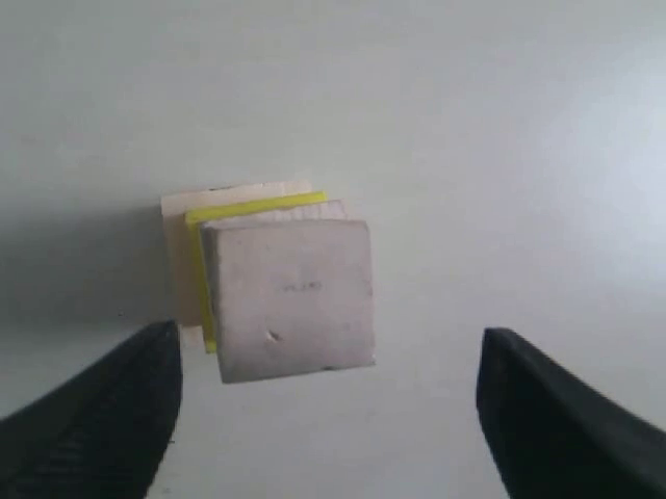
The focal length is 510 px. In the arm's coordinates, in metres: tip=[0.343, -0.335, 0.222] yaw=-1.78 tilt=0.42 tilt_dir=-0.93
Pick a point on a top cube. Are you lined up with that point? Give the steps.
Top cube: pixel (291, 299)
Going straight down, the gripper lands at: (324, 349)
Offset right in the image: about -0.008 m
Offset up in the image: about 0.013 m
Image right, in the arm's axes = (cos(yaw), sin(yaw)) = (cos(-1.78), sin(-1.78)) = (-0.208, -0.978)
Image up, in the arm's axes = (-sin(yaw), cos(yaw)) = (0.978, -0.208)
Move = offset right * image right + offset up * image up = -0.008 * (-0.208, -0.978) + 0.013 * (0.978, -0.208) = (0.014, 0.005) m
Target = tip + move = (0.343, -0.335) + (0.014, 0.005) = (0.357, -0.330) m
Distance to move = sqrt(0.014^2 + 0.005^2) = 0.015 m
Lined up (within 0.02 m)? 0.015 < 0.02, so yes
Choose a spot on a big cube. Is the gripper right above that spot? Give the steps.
Big cube: pixel (180, 260)
Going straight down, the gripper lands at: (324, 349)
Offset right in the image: about -0.034 m
Offset up in the image: about 0.007 m
Image right, in the arm's axes = (cos(yaw), sin(yaw)) = (cos(-1.78), sin(-1.78)) = (-0.208, -0.978)
Image up, in the arm's axes = (-sin(yaw), cos(yaw)) = (0.978, -0.208)
Move = offset right * image right + offset up * image up = -0.034 * (-0.208, -0.978) + 0.007 * (0.978, -0.208) = (0.014, 0.032) m
Target = tip + move = (0.343, -0.335) + (0.014, 0.032) = (0.357, -0.303) m
Distance to move = sqrt(0.014^2 + 0.032^2) = 0.035 m
Lined up (within 0.02 m)? 0.035 >= 0.02, so no
